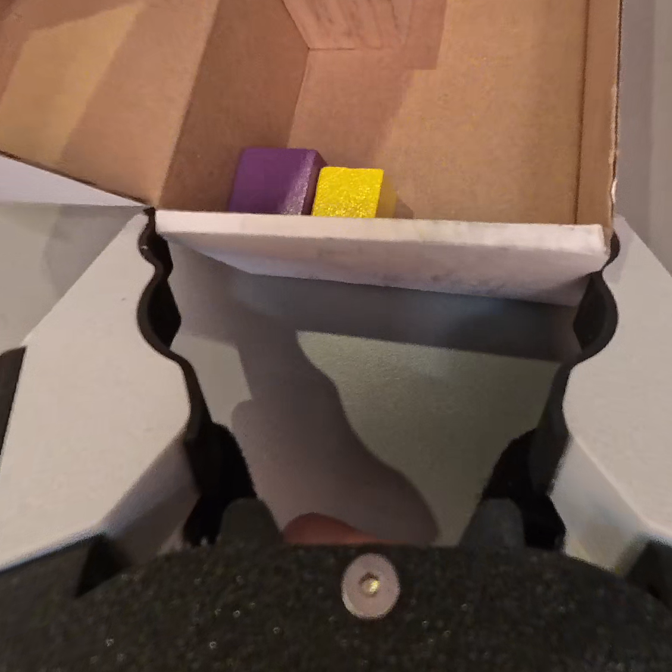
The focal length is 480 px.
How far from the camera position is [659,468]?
0.066 m

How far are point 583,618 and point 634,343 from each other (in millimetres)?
50

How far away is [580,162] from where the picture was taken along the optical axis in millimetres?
133

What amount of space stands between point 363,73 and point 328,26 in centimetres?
2.0

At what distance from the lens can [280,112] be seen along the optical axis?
0.524ft

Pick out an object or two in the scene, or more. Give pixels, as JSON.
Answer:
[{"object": "open mailer box", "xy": [602, 53]}]

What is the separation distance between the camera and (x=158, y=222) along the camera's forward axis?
0.389ft

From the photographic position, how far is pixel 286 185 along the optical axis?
0.138 m

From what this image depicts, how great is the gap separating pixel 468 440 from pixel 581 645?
0.092 meters

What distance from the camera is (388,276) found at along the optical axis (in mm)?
135

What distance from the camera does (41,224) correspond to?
20.0 centimetres

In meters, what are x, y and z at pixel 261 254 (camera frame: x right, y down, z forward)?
(-0.020, -0.023, 0.130)

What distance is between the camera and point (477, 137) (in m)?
0.147

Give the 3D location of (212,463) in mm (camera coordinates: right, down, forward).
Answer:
(-37, 36, 160)
